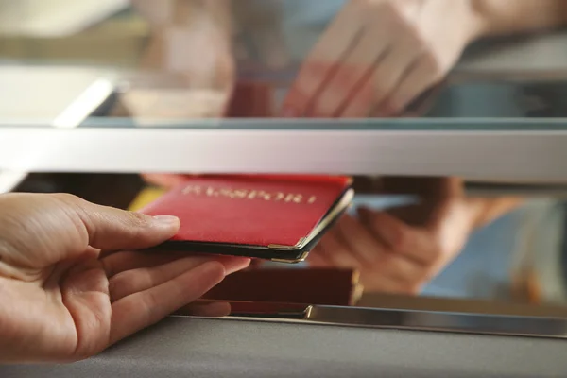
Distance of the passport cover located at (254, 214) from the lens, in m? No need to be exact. 0.52 m
